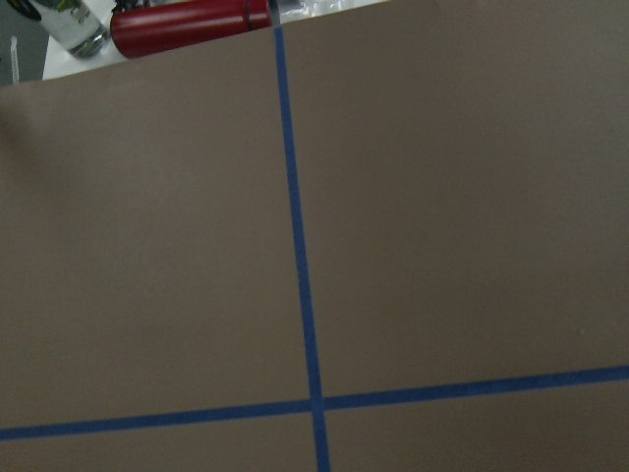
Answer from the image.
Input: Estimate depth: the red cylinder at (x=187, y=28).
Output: 59.1 centimeters.
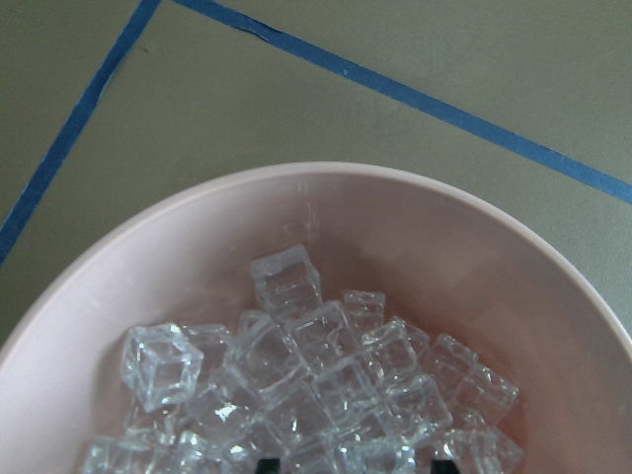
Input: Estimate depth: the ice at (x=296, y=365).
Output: 17.9 centimeters.
